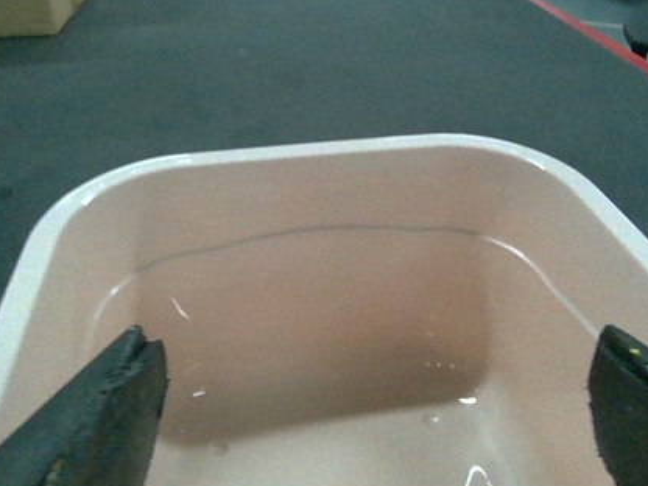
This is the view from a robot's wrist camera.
Query: Does the spot at (349, 388) lie farther from the camera than the spot at (626, 109)?
Result: No.
Query: Which has the larger distance to the camera, the spot at (598, 126) or the spot at (273, 248)?
Result: The spot at (598, 126).
Query: how far away is the spot at (50, 150) from the camera in this shot
Result: 0.617 meters.
Query: The spot at (457, 116) is how far from the camera?
Result: 0.683 meters.
Query: Tell me the distance from the viewpoint to the spot at (260, 63).
Result: 0.810 meters.
